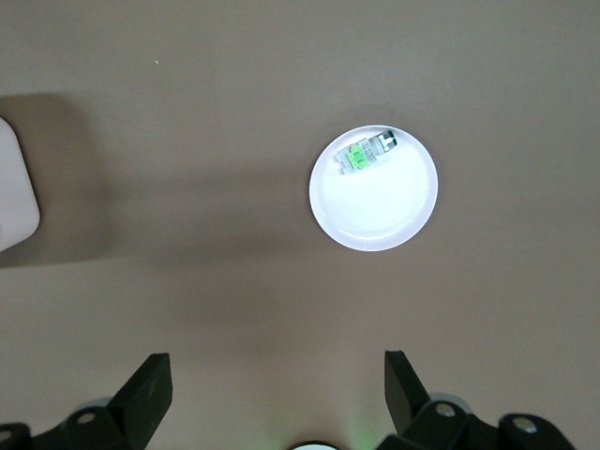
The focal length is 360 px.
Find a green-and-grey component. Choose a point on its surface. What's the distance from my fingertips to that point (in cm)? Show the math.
Where the fingertips would meet: at (278, 358), depth ≈ 16.4 cm
Green-and-grey component: at (357, 157), depth ≈ 49.8 cm
Ahead = object depth − fingertip depth = 49.8 − 16.4 = 33.4 cm
Right of the fingertips ≈ 8.7 cm
Down from the fingertips ≈ -15.5 cm
Straight-line distance = √(ahead² + right² + down²) = √(33.4² + 8.7² + (-15.5)²) = 37.8 cm
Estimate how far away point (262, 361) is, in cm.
62.9
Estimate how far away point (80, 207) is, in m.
0.562
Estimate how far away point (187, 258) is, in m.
0.580
